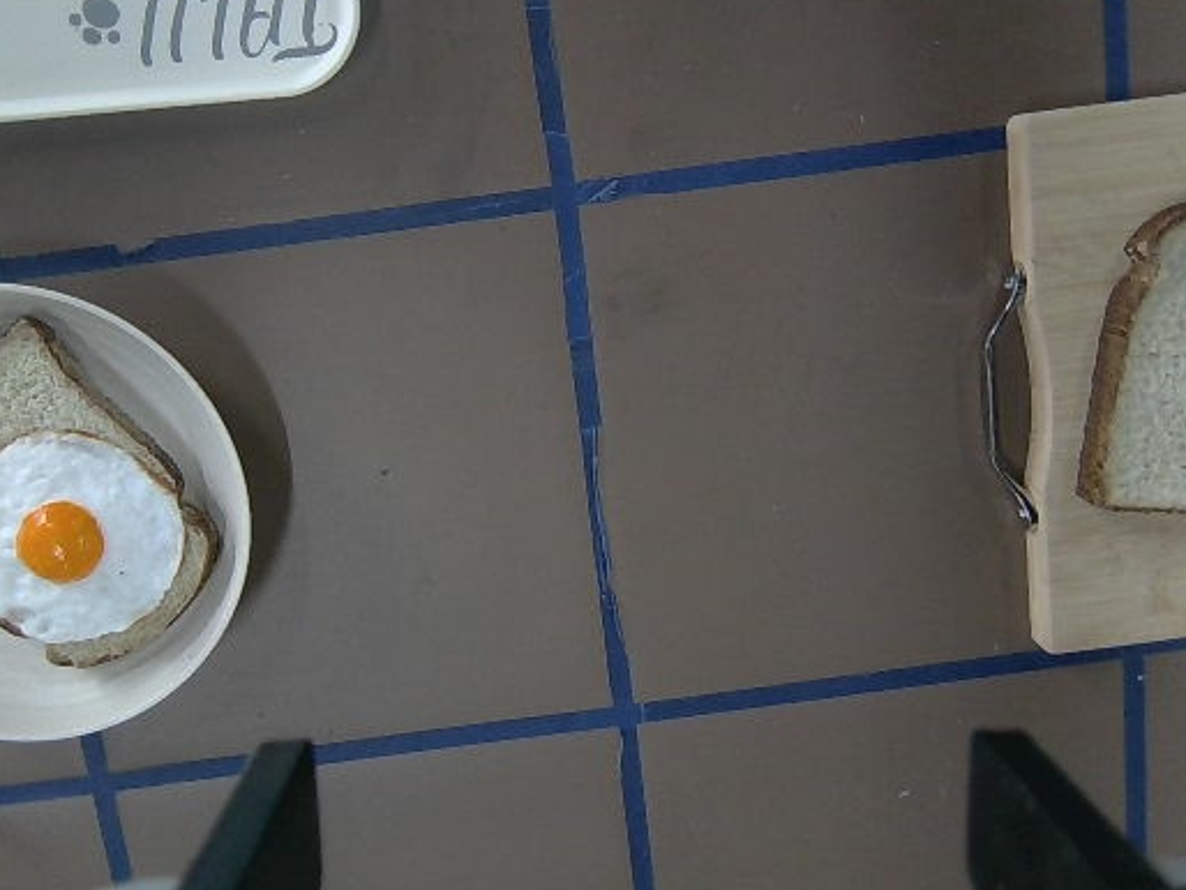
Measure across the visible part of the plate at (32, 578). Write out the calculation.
True span: about 19.8 cm
Endpoints: (32, 289), (32, 738)
Span in the image = 738 - 289 = 449 px
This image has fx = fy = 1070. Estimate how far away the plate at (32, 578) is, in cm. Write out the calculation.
Distance = focal length * true span / span in the image = 1070 * 19.8 / 449 = 47.2 cm
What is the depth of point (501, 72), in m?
0.45
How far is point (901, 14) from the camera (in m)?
0.44
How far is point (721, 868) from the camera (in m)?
0.51
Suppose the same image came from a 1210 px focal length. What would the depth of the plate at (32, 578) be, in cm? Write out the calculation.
Distance = focal length * true span / span in the image = 1210 * 19.8 / 449 = 53.4 cm
